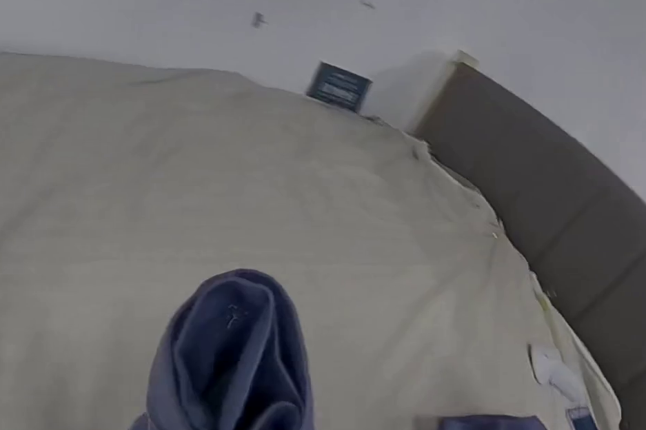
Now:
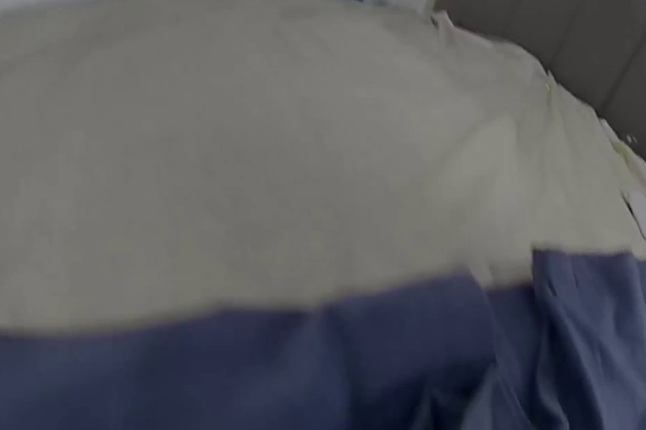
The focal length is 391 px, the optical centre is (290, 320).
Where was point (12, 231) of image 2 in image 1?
[140, 377]
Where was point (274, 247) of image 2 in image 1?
hidden
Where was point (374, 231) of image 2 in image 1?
[350, 397]
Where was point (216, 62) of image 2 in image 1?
[252, 223]
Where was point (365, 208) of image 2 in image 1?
[347, 380]
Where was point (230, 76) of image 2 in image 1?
[264, 245]
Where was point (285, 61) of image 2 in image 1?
[300, 227]
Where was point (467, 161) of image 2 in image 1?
[414, 336]
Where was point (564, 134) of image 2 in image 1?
[494, 294]
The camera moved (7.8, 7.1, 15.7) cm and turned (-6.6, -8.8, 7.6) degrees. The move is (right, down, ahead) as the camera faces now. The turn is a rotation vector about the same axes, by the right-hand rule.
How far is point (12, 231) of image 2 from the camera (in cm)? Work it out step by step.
Match in image 1: (140, 377)
Lens distortion: too large to triangulate
Depth by eye ≈ 17.2 cm
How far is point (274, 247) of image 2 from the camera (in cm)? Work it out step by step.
Match in image 1: hidden, so can't triangulate
Depth by eye ≈ 19.6 cm
